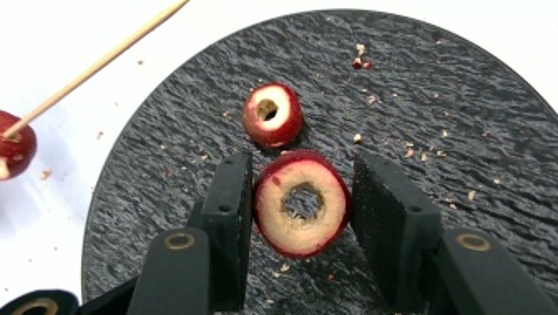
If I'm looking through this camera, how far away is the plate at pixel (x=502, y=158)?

around 143 mm

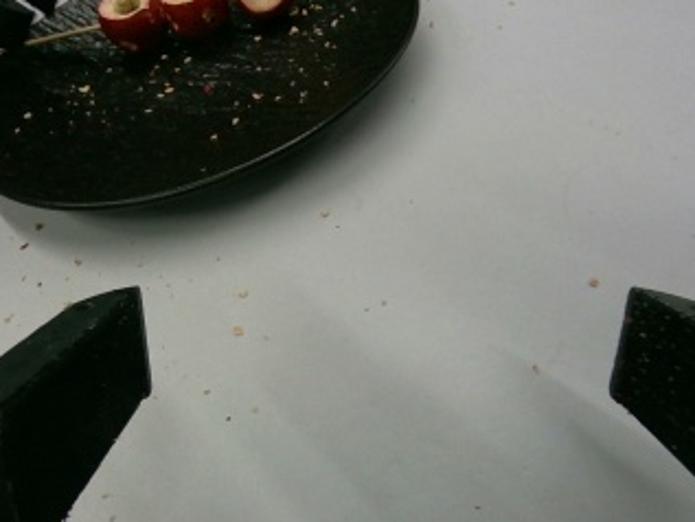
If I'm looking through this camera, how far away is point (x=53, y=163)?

around 181 mm

